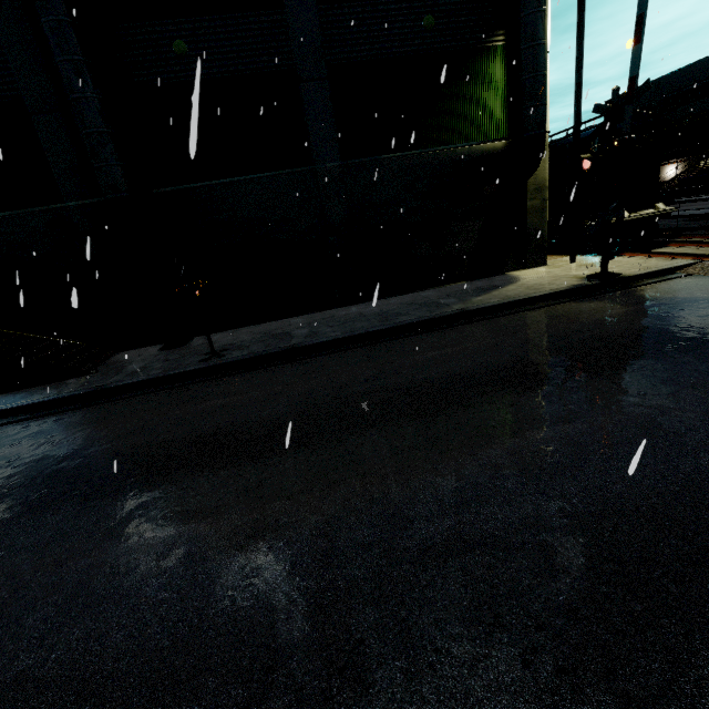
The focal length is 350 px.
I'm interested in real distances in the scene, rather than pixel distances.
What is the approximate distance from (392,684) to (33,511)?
5.46m

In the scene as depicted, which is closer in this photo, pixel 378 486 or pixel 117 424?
pixel 378 486

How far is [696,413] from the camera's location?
4.64 m

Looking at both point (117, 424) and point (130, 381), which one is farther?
point (130, 381)

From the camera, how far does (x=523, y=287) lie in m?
11.9

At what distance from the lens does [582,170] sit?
11.1 meters

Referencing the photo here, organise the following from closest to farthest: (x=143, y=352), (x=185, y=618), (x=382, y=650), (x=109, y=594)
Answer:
(x=382, y=650) → (x=185, y=618) → (x=109, y=594) → (x=143, y=352)

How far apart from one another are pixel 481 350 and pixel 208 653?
693 cm

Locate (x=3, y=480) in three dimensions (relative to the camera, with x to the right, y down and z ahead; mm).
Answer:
(-5934, 2128, 6000)

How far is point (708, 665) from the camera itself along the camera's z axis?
2271mm

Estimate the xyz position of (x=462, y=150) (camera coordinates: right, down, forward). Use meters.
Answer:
(4.01, -7.58, 13.15)

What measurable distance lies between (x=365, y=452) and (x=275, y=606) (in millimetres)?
2258

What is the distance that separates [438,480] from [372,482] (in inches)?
31.4

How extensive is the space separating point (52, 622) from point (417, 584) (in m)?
3.43

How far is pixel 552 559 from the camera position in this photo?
310 centimetres

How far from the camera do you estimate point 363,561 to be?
3396 mm

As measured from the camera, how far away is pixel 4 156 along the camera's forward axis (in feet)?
35.3

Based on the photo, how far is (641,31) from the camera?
879cm

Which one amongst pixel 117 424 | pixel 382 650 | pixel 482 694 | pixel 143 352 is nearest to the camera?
pixel 482 694

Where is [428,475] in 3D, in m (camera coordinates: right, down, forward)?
(0.91, 1.50, 4.37)

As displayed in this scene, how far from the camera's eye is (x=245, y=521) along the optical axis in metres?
4.16

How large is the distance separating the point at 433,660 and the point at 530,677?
2.07 feet
